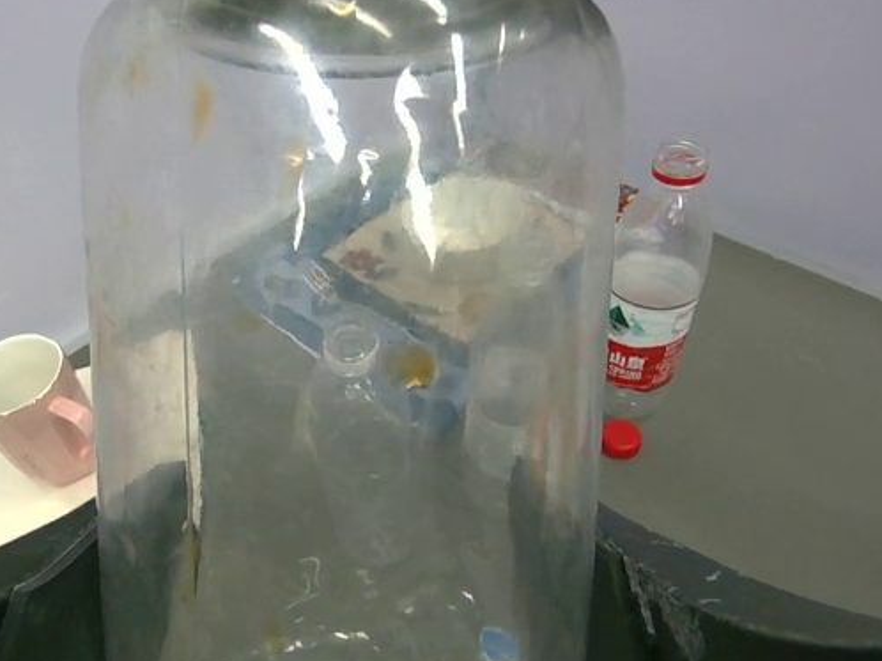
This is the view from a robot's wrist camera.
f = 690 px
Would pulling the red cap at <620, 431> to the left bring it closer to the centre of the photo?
yes

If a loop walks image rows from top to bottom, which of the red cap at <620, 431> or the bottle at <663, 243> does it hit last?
the red cap

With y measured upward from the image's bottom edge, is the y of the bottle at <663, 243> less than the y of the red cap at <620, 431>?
no

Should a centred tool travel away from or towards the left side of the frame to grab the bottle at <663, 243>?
away from

